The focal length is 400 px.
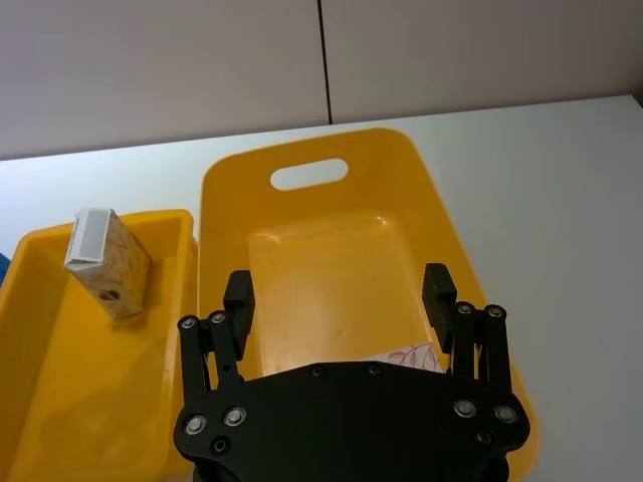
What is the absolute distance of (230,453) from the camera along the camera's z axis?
0.327 feet

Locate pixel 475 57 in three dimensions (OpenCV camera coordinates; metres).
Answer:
(0.201, -0.240, 0.515)

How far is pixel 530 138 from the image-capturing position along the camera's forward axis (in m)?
0.560

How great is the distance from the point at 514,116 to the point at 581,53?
110mm

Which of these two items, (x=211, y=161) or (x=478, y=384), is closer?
(x=478, y=384)

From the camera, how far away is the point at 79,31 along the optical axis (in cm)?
44.5

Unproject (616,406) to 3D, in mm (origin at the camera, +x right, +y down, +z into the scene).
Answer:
(264, 150, 352)

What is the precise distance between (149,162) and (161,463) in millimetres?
410

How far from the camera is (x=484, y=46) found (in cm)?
50.4

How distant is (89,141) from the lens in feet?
1.892

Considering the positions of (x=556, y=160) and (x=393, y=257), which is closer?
(x=393, y=257)

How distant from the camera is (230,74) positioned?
50.3 cm

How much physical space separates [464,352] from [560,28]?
21.19 inches

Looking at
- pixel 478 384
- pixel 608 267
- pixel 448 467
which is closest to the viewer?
pixel 448 467

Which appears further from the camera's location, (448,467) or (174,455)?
(174,455)

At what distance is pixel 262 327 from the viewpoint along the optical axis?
1.335ft

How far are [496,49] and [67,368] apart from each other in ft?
2.046

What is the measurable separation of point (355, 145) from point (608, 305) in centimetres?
31.2

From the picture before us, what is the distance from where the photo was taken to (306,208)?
1.519 ft

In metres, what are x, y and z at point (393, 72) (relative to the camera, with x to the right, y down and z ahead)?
(0.093, -0.221, 0.520)

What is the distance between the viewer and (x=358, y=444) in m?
0.099

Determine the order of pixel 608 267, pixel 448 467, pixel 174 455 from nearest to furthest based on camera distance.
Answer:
1. pixel 448 467
2. pixel 174 455
3. pixel 608 267
